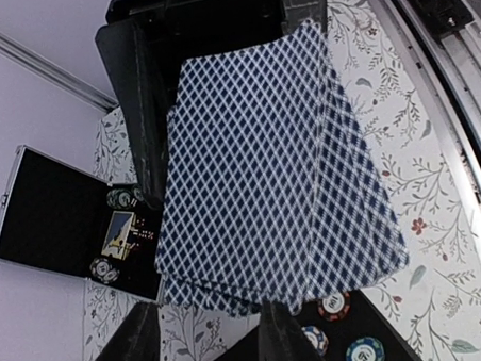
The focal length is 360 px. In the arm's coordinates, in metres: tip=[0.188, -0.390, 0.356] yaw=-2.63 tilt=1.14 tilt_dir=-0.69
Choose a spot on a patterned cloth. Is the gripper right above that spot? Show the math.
Patterned cloth: pixel (278, 212)
Spot straight below the gripper: (236, 318)
Gap right in the image ~ 0.021 m
Gap up in the image ~ 0.029 m
Image right, in the arm's axes = (cos(yaw), sin(yaw)) = (cos(-2.63), sin(-2.63)) = (-0.872, -0.490)
Image up, in the arm's axes = (-sin(yaw), cos(yaw)) = (0.490, -0.872)
Move = gap right * image right + gap up * image up = 0.021 * (-0.872, -0.490) + 0.029 * (0.490, -0.872) = (-0.004, -0.036) m
Goal = tip + move = (0.188, -0.390) + (-0.004, -0.036) = (0.184, -0.426) m
Distance to move = sqrt((-0.004)**2 + (-0.036)**2) = 0.036 m
Lined up (within 0.02 m)? 0.036 >= 0.02, so no
